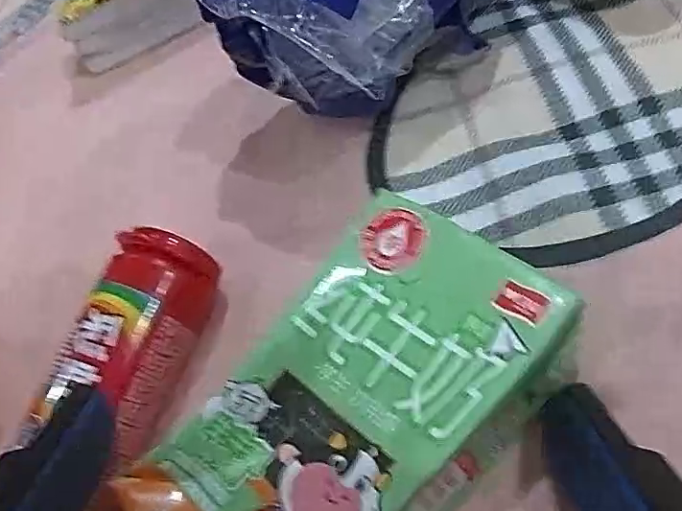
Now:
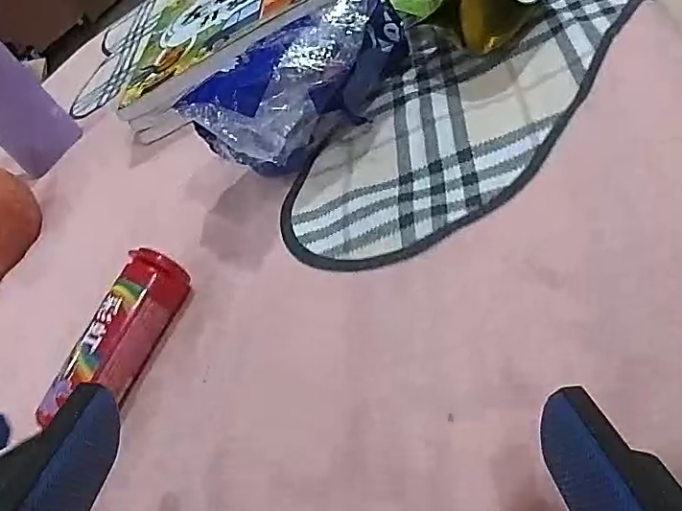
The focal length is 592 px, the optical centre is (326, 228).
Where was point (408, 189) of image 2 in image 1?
[582, 147]
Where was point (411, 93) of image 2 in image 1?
[530, 16]
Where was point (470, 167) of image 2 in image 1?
[662, 122]
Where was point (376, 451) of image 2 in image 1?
out of view
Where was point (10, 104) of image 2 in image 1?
out of view
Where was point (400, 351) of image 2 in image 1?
[656, 397]
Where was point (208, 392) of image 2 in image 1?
hidden
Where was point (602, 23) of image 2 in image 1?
out of view
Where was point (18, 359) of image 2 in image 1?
out of view
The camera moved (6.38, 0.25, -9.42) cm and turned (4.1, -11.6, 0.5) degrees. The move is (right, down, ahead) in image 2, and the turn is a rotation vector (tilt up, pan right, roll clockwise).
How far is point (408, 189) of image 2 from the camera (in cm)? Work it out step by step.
Same point in image 1: (582, 147)
Lens distortion: too large to triangulate
Estimated depth ~ 22.2 cm
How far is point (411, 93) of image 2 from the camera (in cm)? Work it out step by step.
Same point in image 1: (530, 16)
Lens distortion: too large to triangulate
Estimated depth ~ 26.0 cm
